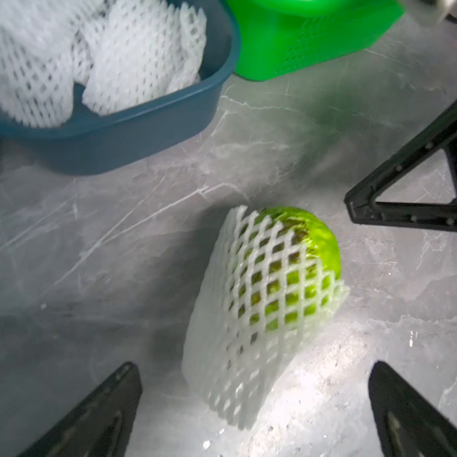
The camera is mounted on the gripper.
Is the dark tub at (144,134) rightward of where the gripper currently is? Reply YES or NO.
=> NO
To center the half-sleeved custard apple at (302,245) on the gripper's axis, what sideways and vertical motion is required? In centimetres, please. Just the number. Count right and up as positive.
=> +2, +2
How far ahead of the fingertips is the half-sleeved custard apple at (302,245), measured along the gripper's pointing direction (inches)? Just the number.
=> 2
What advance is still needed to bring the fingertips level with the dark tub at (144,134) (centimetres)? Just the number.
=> 11
